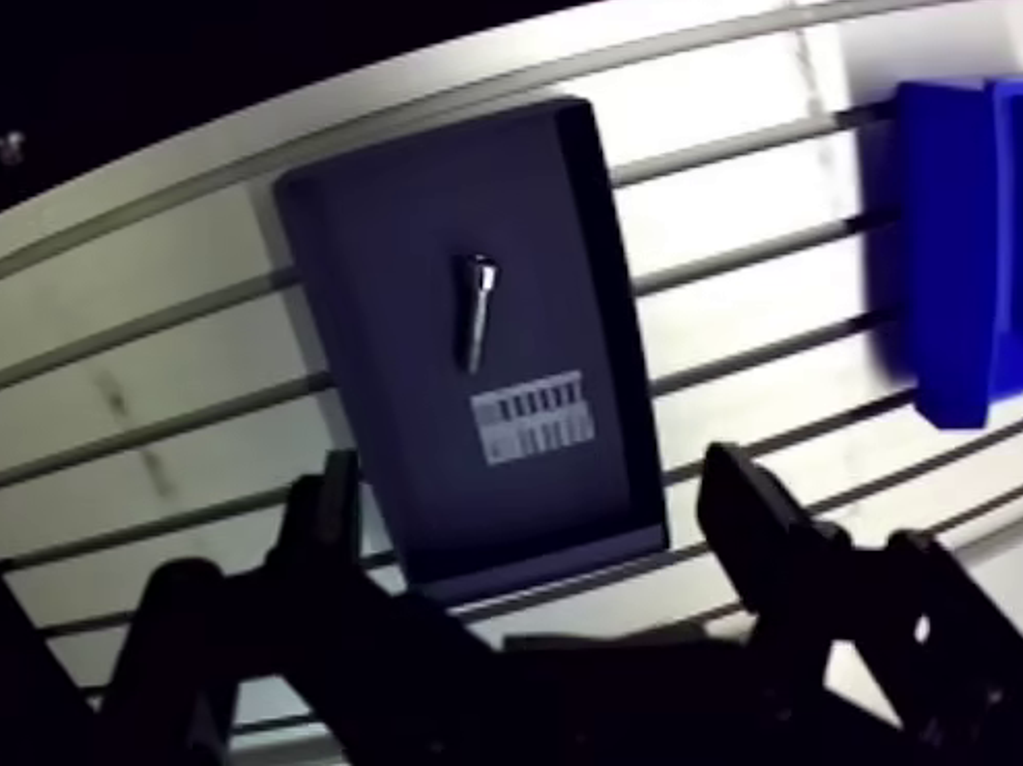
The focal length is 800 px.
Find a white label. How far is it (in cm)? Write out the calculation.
Position in the image: (531, 423)
Edge pixels: (479, 433), (589, 403)
Apparent size = √((589 - 479)² + (433 - 403)²) = 114 px
Real size ≈ 5.1 cm
Depth = focal length × real size / apparent size = 800 × 5.1 / 114 = 35.8 cm
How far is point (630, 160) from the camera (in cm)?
31.4
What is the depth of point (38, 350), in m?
0.35
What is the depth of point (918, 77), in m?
0.29
